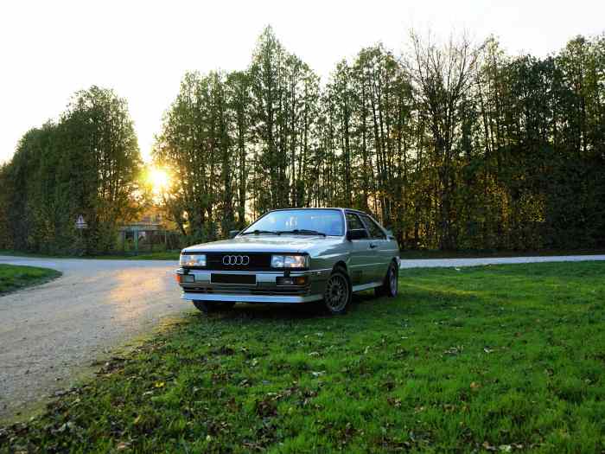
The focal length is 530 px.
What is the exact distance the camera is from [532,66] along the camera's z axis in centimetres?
2791

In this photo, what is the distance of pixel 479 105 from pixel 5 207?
1690 inches

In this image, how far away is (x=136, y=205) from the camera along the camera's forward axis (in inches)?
1503

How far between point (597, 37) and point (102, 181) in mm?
31612

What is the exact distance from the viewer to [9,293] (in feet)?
42.2

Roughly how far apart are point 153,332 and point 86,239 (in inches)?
1273

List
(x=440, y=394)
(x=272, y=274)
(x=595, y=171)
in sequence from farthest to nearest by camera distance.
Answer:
(x=595, y=171) > (x=272, y=274) > (x=440, y=394)

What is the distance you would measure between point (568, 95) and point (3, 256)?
37478 millimetres

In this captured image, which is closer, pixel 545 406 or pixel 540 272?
pixel 545 406

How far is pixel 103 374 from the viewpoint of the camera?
4.79 metres

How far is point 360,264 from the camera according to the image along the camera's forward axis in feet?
28.5

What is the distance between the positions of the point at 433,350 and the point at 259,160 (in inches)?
998

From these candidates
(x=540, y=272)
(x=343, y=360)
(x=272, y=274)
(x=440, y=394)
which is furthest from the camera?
(x=540, y=272)

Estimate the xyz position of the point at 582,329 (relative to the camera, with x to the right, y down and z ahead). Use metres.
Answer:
(3.32, 1.21, 6.31)

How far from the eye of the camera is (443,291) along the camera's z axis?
10.9 meters

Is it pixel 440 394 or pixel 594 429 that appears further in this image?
pixel 440 394

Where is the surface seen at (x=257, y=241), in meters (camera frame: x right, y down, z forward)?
(-0.65, 0.22, 7.81)

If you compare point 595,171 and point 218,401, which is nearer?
point 218,401

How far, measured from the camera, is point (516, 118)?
2731 cm

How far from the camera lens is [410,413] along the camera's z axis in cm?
360

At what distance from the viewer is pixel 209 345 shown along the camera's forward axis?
5840 millimetres

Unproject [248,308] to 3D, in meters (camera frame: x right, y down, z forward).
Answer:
(-0.88, 1.33, 8.71)

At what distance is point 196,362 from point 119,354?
44.8 inches
